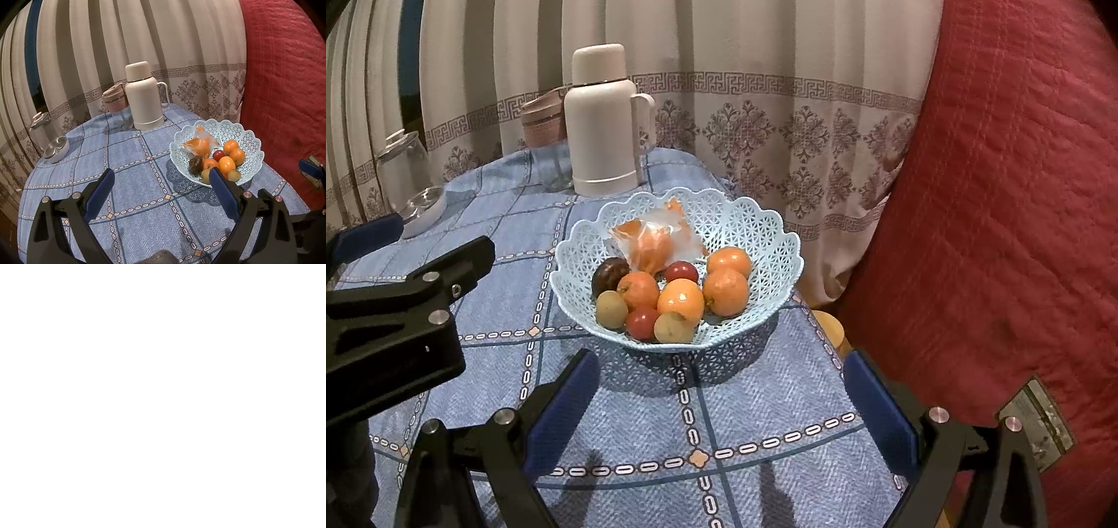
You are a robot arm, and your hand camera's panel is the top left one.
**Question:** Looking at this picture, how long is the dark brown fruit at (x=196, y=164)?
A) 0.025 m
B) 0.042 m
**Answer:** B

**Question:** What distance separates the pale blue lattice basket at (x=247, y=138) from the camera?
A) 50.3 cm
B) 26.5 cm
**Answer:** B

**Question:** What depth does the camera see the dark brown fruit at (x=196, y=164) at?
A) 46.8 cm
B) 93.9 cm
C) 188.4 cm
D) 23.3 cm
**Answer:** D

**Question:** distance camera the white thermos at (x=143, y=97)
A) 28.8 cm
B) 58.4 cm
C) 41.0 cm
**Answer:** C

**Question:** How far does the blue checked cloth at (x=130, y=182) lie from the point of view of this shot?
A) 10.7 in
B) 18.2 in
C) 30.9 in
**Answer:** A

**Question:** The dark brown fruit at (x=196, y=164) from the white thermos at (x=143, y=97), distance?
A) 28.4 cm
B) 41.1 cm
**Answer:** A

